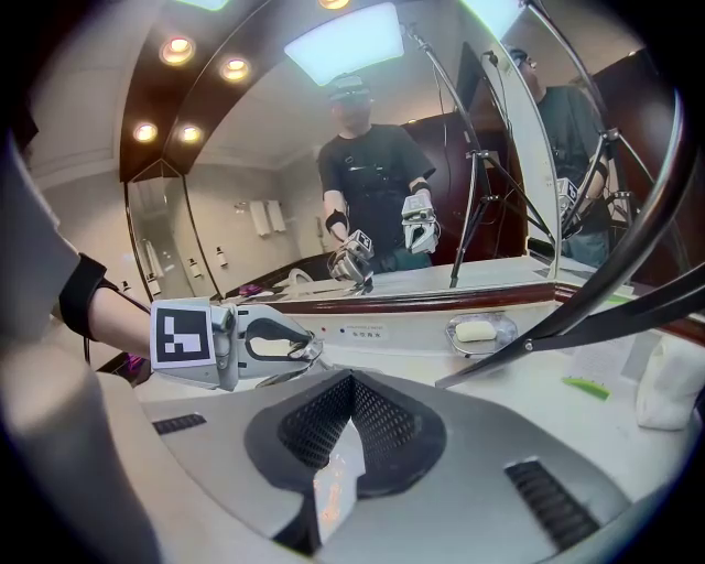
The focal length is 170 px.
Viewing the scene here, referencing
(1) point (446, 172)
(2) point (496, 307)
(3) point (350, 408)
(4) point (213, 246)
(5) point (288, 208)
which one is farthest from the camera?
(5) point (288, 208)

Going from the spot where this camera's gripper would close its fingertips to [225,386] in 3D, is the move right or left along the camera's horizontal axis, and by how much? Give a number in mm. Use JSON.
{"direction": "left", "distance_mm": 140}

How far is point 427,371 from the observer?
10.53 inches

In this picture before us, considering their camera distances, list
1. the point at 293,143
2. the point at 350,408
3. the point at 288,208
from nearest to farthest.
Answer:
the point at 350,408 < the point at 293,143 < the point at 288,208

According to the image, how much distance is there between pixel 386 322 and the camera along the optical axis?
319 mm

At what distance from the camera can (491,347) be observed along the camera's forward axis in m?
0.178

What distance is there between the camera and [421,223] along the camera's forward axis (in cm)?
47.9

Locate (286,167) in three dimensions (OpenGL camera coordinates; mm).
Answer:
(-834, 1453, -1729)

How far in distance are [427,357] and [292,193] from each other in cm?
218.3

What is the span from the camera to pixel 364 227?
83.3 cm

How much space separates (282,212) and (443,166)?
1.724 metres

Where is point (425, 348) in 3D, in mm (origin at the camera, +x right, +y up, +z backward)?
(143, -127, -306)

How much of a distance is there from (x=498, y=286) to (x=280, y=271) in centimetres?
192.5

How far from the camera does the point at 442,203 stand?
108.6cm

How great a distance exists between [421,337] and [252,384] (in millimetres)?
398

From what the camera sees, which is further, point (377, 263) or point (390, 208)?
point (377, 263)

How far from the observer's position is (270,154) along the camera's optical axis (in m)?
1.514

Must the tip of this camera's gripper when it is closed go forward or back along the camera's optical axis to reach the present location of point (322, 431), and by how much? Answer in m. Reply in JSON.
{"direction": "back", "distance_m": 0.041}

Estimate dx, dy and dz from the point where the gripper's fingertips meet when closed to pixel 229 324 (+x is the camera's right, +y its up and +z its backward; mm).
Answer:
(-138, 7, -58)

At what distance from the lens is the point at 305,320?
1.349ft

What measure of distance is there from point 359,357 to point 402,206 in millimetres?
702

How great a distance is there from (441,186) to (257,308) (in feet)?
4.505

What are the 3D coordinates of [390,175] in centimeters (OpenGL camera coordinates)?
(17.2, 52.1, -69.8)

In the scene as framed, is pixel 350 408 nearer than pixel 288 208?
Yes

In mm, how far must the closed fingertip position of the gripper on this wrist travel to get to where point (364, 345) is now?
274

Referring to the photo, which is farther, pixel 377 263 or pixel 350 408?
pixel 377 263

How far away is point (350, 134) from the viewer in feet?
2.176
